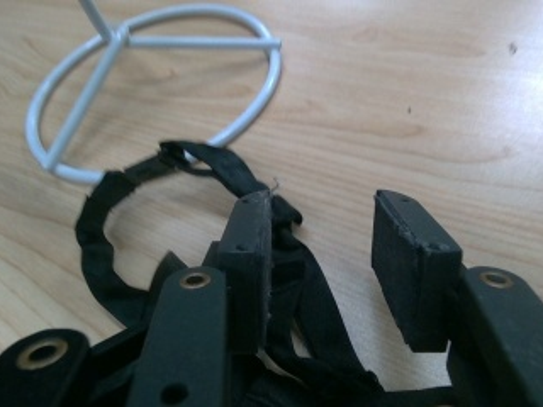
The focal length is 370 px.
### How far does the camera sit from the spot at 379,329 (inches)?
4.3 inches

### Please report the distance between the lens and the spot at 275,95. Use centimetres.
17.7 centimetres

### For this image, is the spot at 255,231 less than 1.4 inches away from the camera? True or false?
false

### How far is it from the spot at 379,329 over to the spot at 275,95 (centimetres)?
11.6 centimetres

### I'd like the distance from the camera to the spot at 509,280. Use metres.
0.065 metres

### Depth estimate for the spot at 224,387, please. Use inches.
1.9 inches

